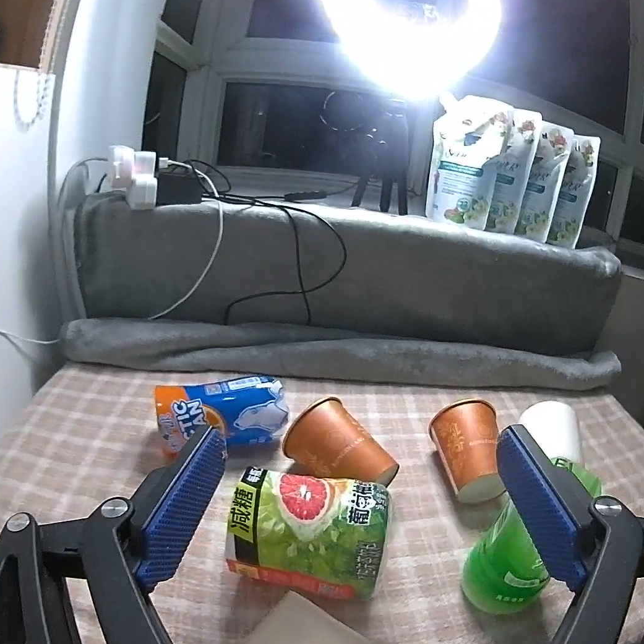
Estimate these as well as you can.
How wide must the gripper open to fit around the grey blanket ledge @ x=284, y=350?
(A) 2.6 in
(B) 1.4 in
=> (A)
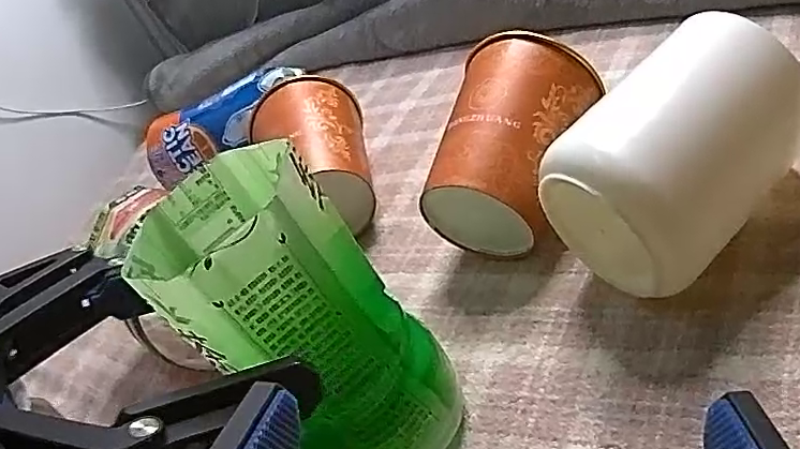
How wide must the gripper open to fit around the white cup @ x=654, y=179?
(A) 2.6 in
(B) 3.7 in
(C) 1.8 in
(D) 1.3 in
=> (A)
